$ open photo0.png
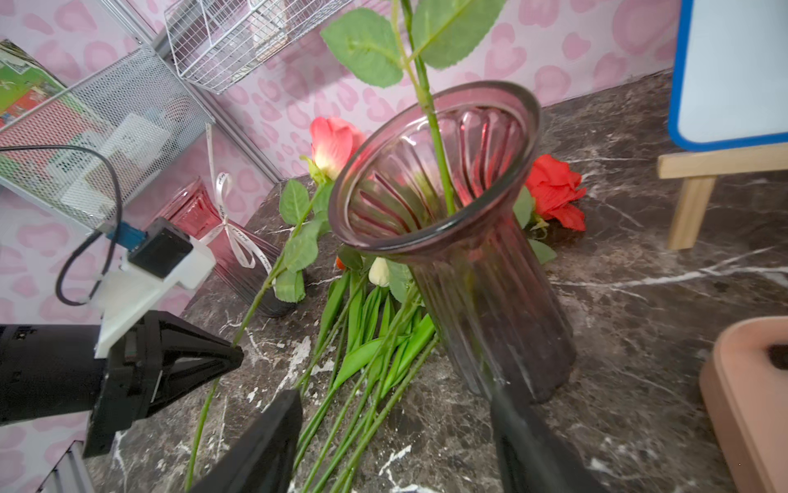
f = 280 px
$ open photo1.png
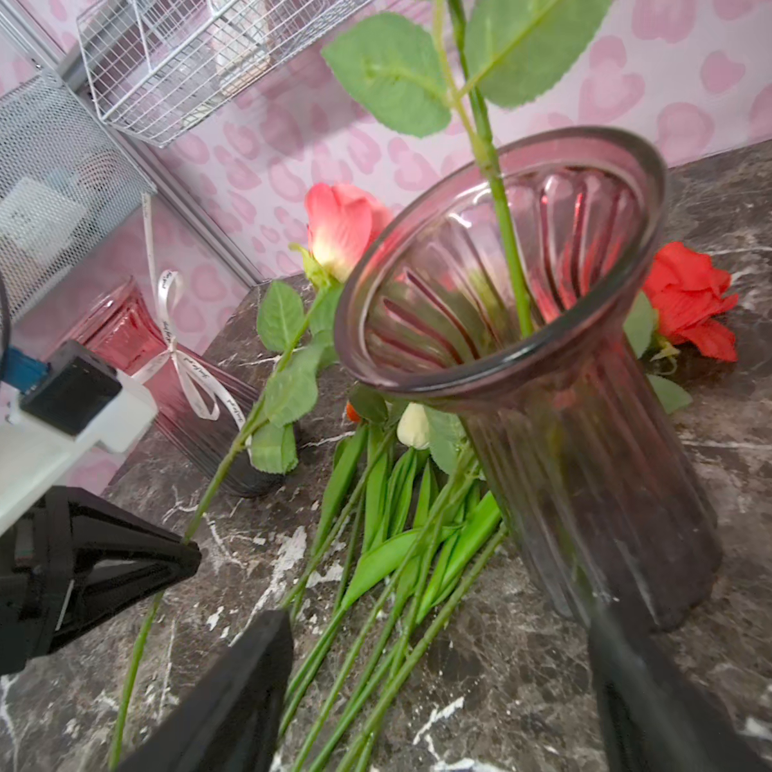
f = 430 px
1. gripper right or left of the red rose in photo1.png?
left
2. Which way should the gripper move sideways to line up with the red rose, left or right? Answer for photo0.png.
right
